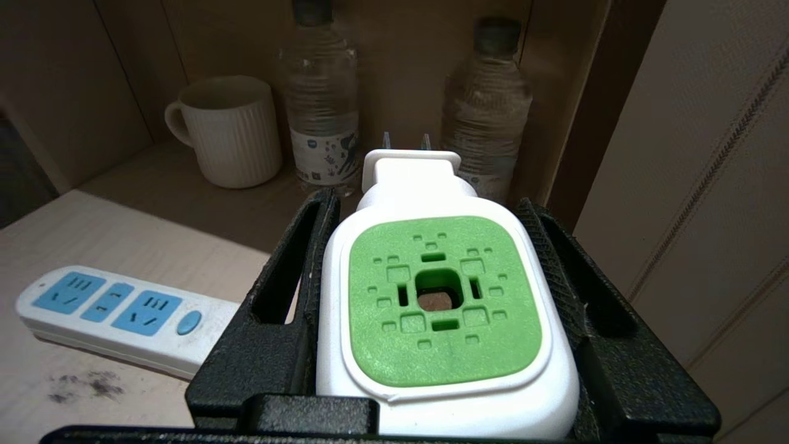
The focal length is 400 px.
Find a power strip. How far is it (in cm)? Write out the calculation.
Position in the image: (117, 314)
Endpoints: (114, 358), (133, 279)
Size in pixels = √((133 - 114)² + (358 - 279)²) = 81 px
Real size ≈ 5.9 cm
Distance from the camera = focal length × real size / size in pixels = 400 × 5.9 / 81 = 29.1 cm
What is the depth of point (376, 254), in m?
0.082
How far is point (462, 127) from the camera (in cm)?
29.6
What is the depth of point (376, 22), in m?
0.342
